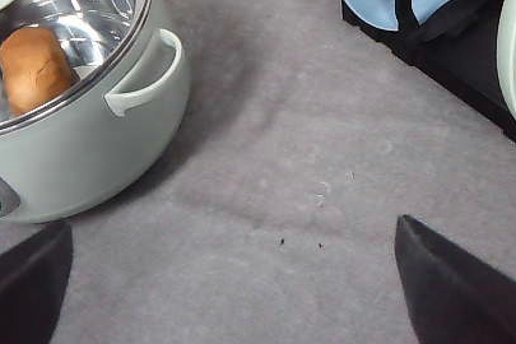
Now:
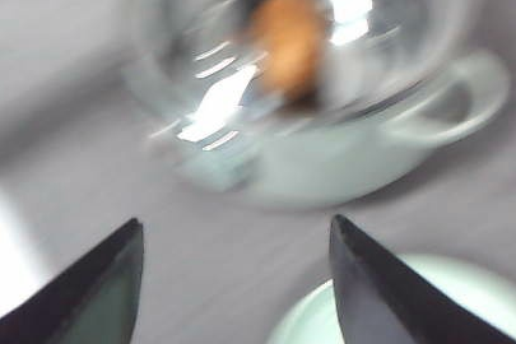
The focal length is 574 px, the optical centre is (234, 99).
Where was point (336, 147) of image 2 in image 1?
[65, 133]
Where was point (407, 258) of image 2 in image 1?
[180, 221]
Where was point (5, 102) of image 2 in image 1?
out of view
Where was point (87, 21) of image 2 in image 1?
out of view
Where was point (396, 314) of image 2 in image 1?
on the gripper
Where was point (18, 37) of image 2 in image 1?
out of view
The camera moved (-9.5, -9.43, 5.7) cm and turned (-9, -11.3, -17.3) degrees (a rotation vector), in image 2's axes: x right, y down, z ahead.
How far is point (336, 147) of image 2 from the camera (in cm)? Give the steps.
Same point in image 1: (65, 133)
Lens distortion: small
Corrected for the turn = (65, 133) rotated by (9, 11.3, 17.3) degrees = (191, 10)
Disparity in x = 191 − 336 = -145 px
Pixels from centre = 191 − 234 = -43 px
Depth = (focal length × move right − pixels from centre × move ahead) / disparity = (574 × (-9.5) − (-43) × 5.7) / (-145) = (-5453 − (-245.1)) / (-145) = -5207.9 / (-145) = 35.9 cm
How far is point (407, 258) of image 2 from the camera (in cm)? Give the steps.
Same point in image 1: (180, 221)
Lens distortion: small
Corrected for the turn = (180, 221) rotated by (9, 11.3, 17.3) degrees = (272, 126)
Disparity in x = 272 − 407 = -135 px
Pixels from centre = 272 − 234 = 38 px
Depth = (focal length × move right − pixels from centre × move ahead) / disparity = (574 × (-9.5) − 38 × 5.7) / (-135) = (-5453 − 216.6) / (-135) = -5669.6 / (-135) = 42.0 cm
